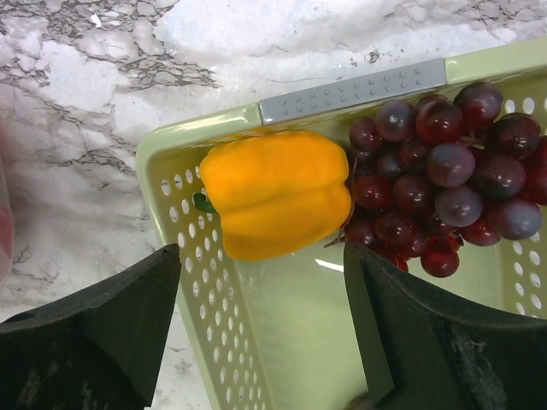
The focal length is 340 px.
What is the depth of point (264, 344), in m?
0.274
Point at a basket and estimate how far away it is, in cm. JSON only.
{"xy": [270, 330], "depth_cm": 27.1}
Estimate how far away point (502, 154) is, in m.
0.146
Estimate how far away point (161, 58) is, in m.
0.224
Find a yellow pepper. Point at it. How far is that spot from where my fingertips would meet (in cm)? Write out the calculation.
Where the fingertips would meet: at (263, 251), depth: about 14.9 cm
Yellow pepper: at (279, 196), depth: about 17.2 cm
Ahead = object depth - fingertip depth = 17.2 - 14.9 = 2.3 cm
Right of the fingertips: about 0.8 cm
Down from the fingertips: about -2.5 cm
Straight-line distance = sqrt(ahead^2 + right^2 + down^2) = sqrt(2.3^2 + 0.8^2 + (-2.5)^2) = 3.5 cm
